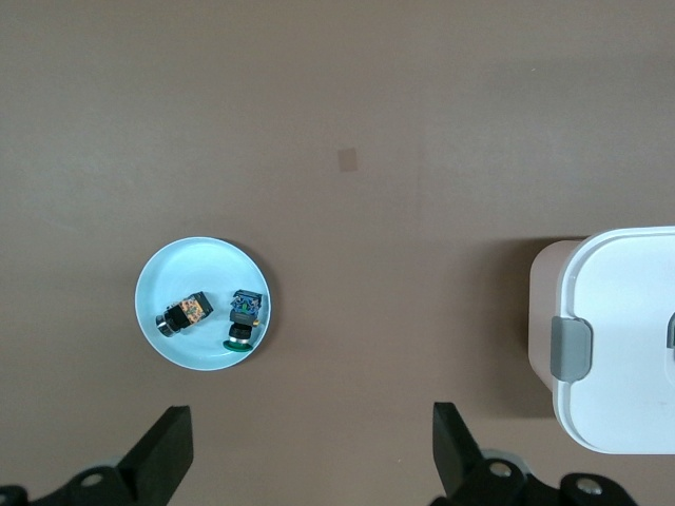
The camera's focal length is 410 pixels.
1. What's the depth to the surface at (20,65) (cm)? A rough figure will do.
Its depth is about 54 centimetres.
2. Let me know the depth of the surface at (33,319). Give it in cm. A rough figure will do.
Its depth is about 58 centimetres.
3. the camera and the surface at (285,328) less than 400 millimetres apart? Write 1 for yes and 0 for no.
0
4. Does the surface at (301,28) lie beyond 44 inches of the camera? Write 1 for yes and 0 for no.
0
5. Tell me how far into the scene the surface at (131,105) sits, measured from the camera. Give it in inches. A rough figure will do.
Looks like 21 inches.
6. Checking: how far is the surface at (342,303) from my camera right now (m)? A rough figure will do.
That's 0.56 metres.
